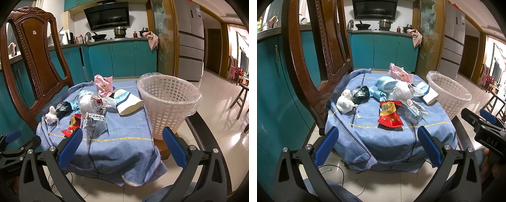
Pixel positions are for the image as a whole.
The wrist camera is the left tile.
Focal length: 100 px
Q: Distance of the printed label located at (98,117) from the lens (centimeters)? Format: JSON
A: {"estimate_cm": 25.4}
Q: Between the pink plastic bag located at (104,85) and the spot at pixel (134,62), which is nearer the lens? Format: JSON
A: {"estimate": "pink plastic bag located at (104,85)"}
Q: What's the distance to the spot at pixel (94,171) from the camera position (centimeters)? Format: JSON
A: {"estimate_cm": 23.7}
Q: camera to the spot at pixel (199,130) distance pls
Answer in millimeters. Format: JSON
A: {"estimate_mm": 655}
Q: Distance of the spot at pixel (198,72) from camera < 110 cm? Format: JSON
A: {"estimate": false}
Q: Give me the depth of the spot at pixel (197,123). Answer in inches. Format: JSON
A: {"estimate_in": 28.7}
